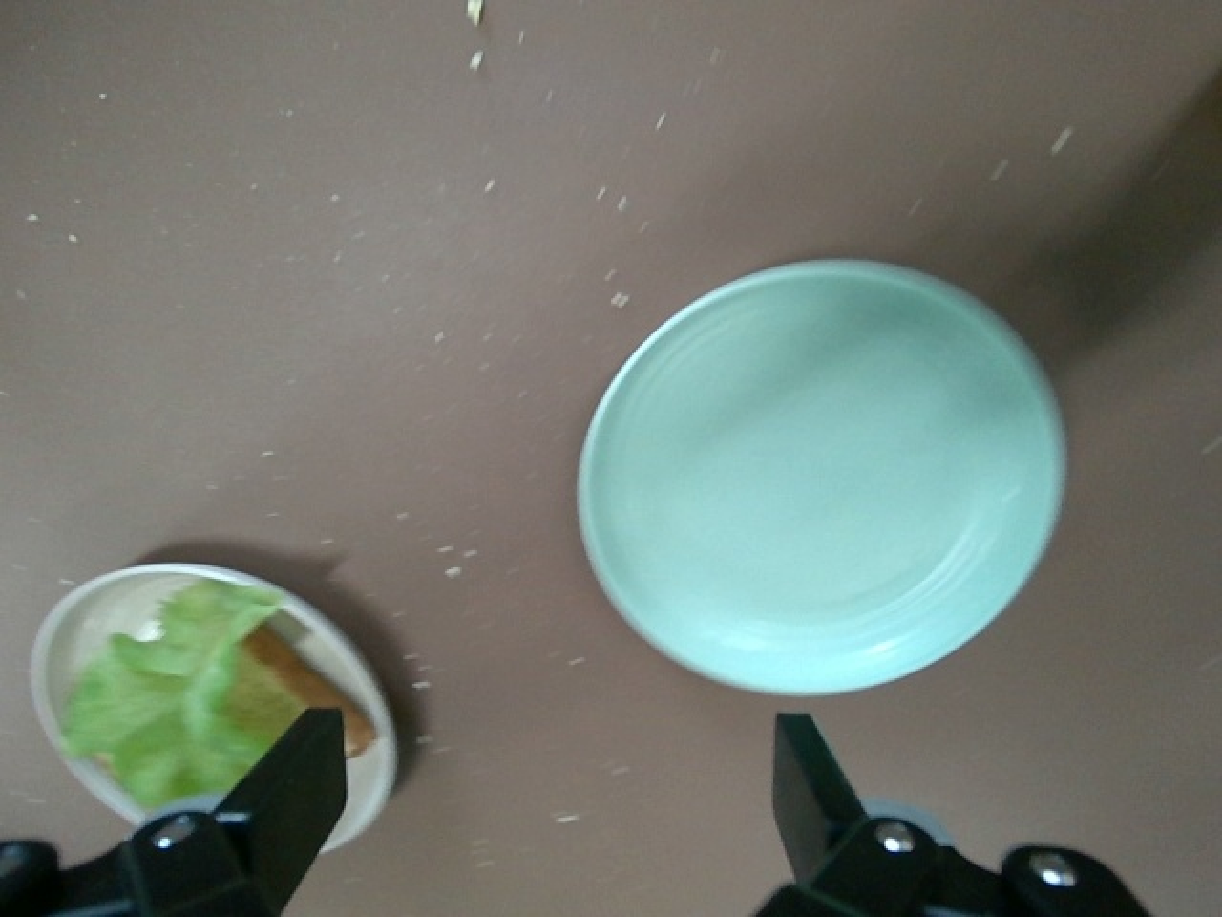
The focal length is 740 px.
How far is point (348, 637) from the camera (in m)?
0.40
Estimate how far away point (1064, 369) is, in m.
0.31
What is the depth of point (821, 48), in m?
0.28
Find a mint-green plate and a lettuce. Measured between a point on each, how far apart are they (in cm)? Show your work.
Mint-green plate: at (821, 478), depth ≈ 33.3 cm
Lettuce: at (176, 711), depth ≈ 39.8 cm
Gap in the image plane ≈ 35.6 cm
Depth gap = 39.8 - 33.3 = 6.5 cm
Straight-line distance = √(gap in the image plane² + depth gap²) = √(35.6² + 6.5²) = 36.2 cm
